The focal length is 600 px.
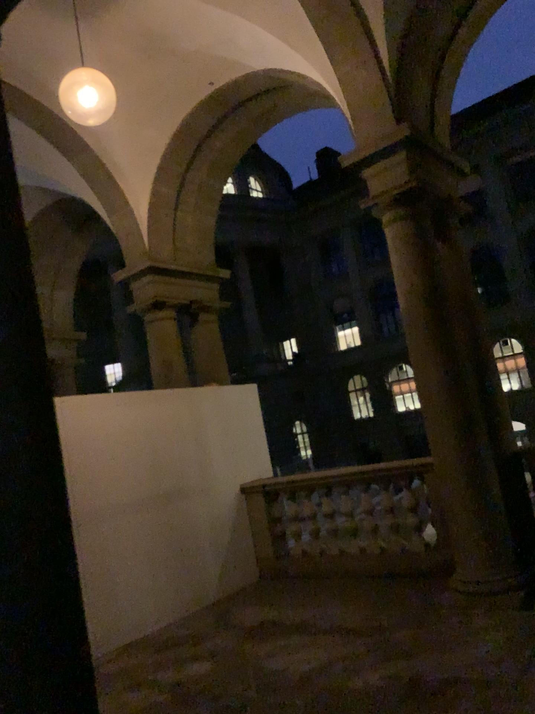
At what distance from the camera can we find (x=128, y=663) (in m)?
4.27

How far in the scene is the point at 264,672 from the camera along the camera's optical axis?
370cm

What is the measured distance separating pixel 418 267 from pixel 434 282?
0.55ft

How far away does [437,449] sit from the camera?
14.5ft

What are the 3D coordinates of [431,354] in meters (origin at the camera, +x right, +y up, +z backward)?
(1.24, -0.04, -4.47)

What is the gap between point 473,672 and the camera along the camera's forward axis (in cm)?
319

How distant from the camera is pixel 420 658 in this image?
11.4 feet

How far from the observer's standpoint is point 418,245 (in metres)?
4.61

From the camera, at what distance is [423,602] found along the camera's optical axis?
4.33 m

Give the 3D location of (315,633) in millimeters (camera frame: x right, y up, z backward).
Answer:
(342, -1994, -4195)

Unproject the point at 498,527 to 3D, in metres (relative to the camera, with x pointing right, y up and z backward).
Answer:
(1.65, -1.26, -4.23)

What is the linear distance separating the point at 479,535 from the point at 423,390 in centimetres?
110

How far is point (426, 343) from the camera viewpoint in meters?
4.49

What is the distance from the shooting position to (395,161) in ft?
15.2
